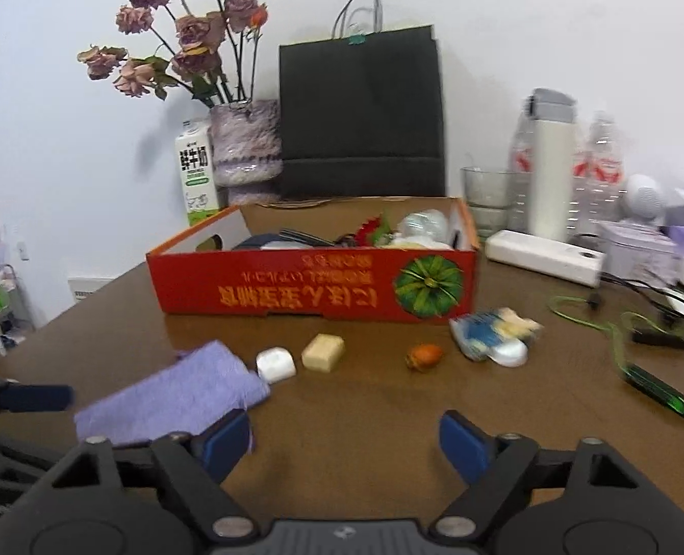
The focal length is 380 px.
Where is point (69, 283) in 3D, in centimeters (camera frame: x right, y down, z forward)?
(-100.8, -1.2, 114.3)

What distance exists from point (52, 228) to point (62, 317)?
943 mm

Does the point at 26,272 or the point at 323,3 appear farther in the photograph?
the point at 26,272

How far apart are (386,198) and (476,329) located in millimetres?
284

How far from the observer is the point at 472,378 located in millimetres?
257

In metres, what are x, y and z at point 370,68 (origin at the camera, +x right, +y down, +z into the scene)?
(0.040, -0.318, 0.509)

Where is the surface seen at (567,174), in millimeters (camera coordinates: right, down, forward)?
(301, -148, 434)

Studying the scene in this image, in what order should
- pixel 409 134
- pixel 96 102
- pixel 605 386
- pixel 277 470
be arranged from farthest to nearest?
1. pixel 96 102
2. pixel 409 134
3. pixel 605 386
4. pixel 277 470

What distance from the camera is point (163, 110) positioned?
0.762 meters

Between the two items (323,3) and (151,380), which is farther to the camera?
(323,3)

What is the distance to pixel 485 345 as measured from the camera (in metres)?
0.269

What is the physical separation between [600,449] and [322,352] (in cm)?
22.8

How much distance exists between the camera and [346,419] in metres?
0.230

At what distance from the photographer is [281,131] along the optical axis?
582 millimetres

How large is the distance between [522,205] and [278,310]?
402 mm

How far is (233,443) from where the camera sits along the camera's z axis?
111 mm

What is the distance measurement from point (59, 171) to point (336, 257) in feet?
3.830

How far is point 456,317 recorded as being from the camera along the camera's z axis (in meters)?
0.322

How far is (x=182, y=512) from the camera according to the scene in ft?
0.192

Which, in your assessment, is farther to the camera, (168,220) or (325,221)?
(168,220)

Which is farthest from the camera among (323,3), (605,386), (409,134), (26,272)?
(26,272)

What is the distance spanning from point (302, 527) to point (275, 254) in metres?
0.291

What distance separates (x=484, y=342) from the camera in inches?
10.68
